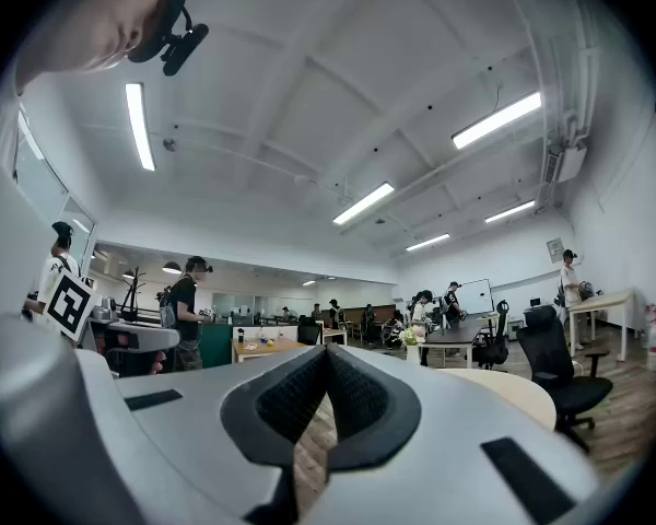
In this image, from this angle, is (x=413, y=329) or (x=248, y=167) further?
(x=248, y=167)

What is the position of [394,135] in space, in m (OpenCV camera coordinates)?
(1.053, -2.034, 2.146)

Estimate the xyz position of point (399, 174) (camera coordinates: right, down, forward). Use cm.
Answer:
(141.1, -174.0, 288.6)

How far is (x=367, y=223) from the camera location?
449.3 cm

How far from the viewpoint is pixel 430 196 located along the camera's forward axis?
10.739ft

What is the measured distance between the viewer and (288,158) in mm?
2668

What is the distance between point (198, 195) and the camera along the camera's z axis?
8.945ft

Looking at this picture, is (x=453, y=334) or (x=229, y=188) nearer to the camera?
(x=453, y=334)

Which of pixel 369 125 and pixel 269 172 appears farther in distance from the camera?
pixel 269 172

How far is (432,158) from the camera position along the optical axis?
2404 mm

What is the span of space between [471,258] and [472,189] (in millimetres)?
2204

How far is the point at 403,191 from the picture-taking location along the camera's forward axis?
10.578 ft

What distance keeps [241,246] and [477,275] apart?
613.8 centimetres

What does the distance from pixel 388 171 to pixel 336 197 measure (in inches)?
50.29

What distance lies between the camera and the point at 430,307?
16.371 ft

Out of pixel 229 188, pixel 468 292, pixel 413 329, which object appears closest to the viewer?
pixel 413 329

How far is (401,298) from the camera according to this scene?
5.827 m

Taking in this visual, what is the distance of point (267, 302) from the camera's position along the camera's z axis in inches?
217.38

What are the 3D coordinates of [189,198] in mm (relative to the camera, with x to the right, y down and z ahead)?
(-2757, -1288, 2600)

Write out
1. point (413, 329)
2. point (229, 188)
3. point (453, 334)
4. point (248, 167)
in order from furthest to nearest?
1. point (229, 188)
2. point (248, 167)
3. point (453, 334)
4. point (413, 329)

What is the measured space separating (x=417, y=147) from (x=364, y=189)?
1.383 m

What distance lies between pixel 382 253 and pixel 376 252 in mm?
324

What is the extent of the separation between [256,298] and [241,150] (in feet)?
15.158
